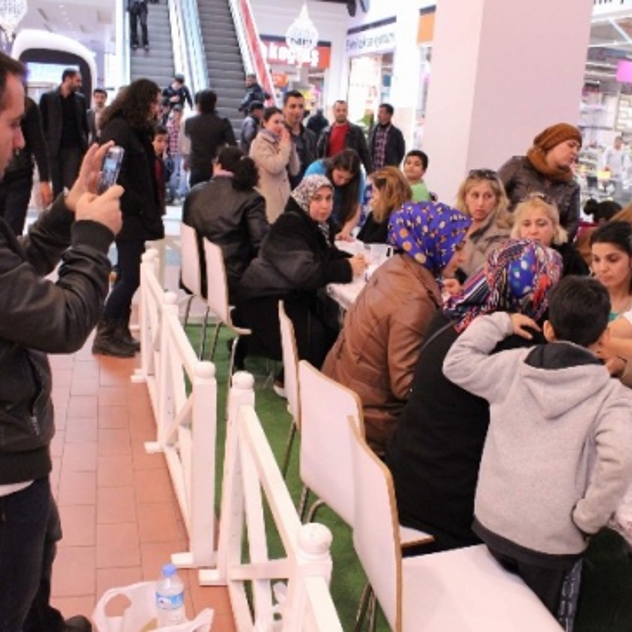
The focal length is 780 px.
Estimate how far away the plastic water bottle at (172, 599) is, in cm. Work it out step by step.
Edge pixels: (167, 563), (172, 625)
Real size ≈ 16.2 cm
Apparent size = √((172 − 167)² + (625 − 563)²) = 62 px
Distance = focal length × real size / apparent size = 780 × 16.2 / 62 = 203.8 cm
